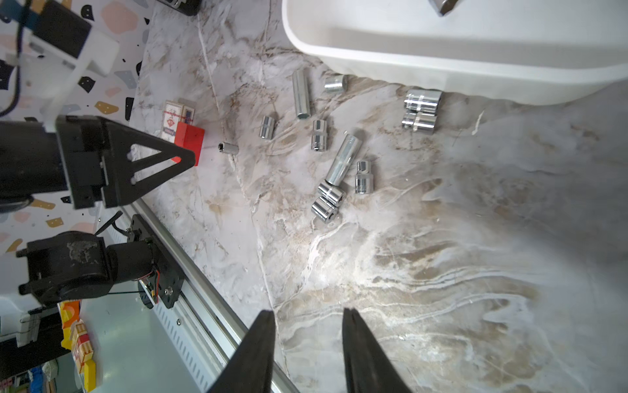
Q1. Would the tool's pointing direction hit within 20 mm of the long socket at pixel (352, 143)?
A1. no

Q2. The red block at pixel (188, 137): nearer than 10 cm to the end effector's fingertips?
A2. no

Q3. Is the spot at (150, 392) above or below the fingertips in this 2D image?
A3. below

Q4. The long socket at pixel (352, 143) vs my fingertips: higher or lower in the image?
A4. higher

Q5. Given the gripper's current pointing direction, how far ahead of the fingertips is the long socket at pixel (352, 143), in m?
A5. roughly 0.149 m

